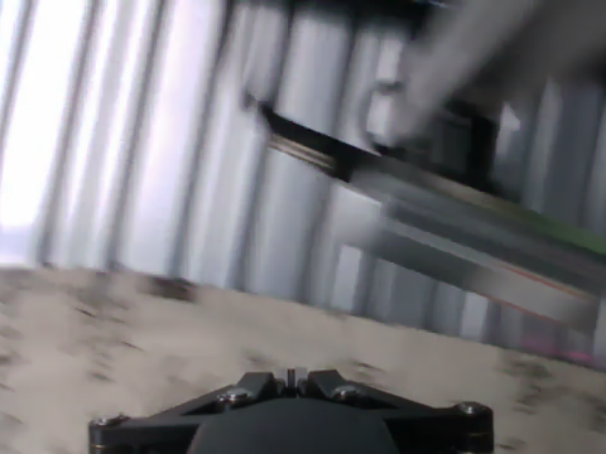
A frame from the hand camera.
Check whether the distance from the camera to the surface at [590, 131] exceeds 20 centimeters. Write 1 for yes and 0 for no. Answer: 1
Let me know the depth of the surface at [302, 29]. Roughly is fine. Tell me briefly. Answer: 35 centimeters or so.
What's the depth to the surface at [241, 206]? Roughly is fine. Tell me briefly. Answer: 35 centimeters, roughly.
